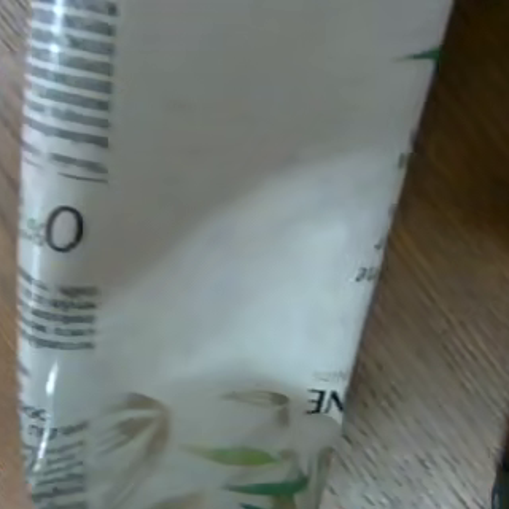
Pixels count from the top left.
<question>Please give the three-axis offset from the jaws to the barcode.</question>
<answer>1.9 cm to the left, then 6.7 cm up, then 0.8 cm back</answer>
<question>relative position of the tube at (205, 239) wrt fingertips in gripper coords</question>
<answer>0.3 cm to the left, then 4.7 cm up, then 0.3 cm back</answer>
